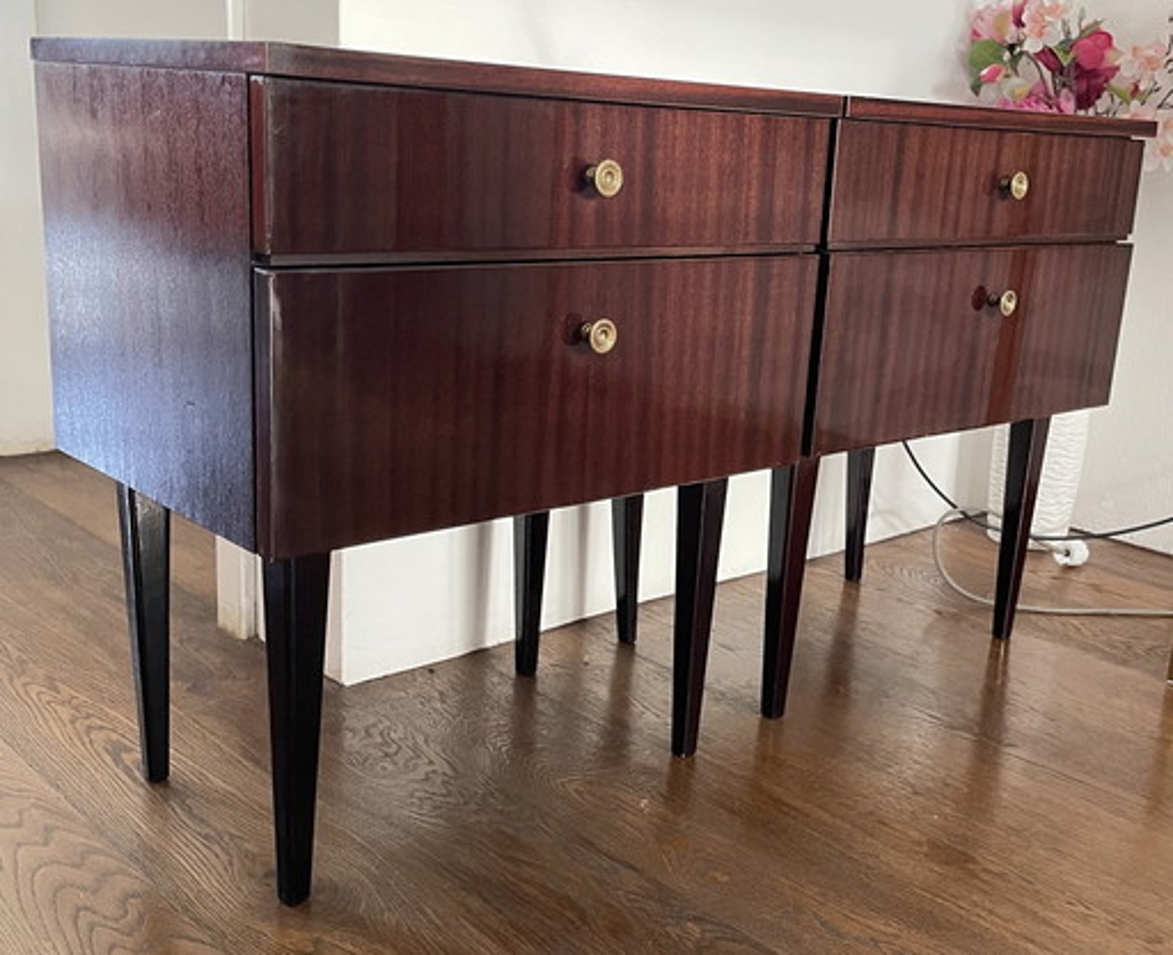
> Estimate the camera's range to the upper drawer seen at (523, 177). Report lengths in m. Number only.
1.74
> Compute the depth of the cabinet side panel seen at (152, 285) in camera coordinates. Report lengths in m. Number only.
1.74
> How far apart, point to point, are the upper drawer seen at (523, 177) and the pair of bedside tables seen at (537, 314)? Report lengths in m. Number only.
0.12
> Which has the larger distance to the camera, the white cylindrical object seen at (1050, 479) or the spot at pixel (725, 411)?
white cylindrical object seen at (1050, 479)
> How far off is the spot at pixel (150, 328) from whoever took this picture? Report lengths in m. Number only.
1.75
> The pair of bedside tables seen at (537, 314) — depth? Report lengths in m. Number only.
1.78
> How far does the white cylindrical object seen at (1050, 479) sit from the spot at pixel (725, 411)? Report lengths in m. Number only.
1.08
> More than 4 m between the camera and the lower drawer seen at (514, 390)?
no
